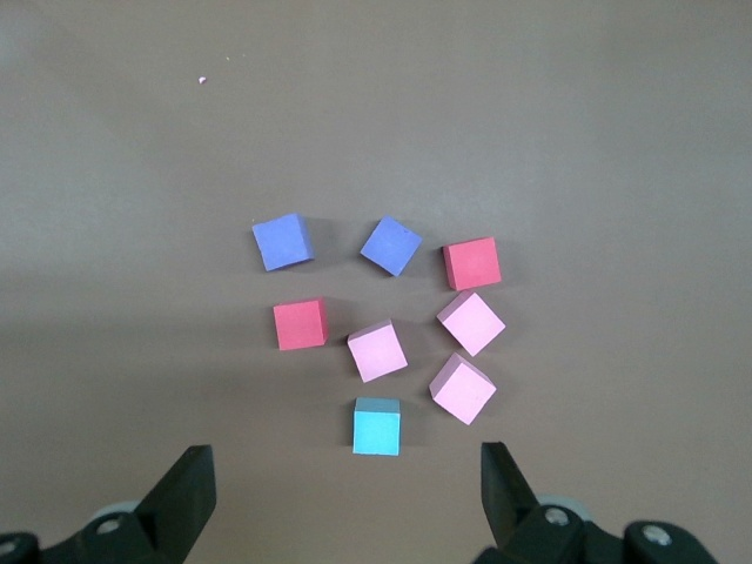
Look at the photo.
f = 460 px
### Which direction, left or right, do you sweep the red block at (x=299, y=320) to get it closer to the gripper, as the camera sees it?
right

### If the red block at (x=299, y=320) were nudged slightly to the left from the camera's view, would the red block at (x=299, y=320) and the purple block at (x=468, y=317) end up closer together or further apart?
further apart

